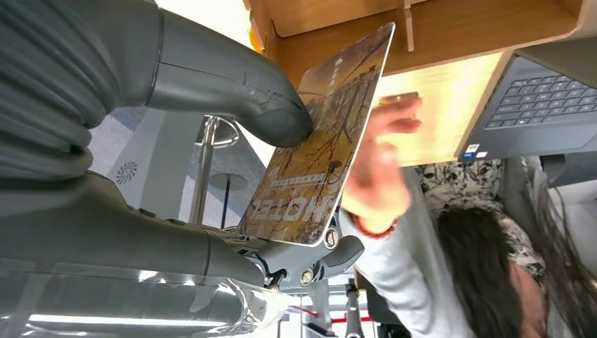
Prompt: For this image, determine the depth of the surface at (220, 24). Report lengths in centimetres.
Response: 34.5 cm

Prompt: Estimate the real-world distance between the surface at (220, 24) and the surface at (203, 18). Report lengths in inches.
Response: 0.7 in

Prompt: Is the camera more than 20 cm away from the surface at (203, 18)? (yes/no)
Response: yes

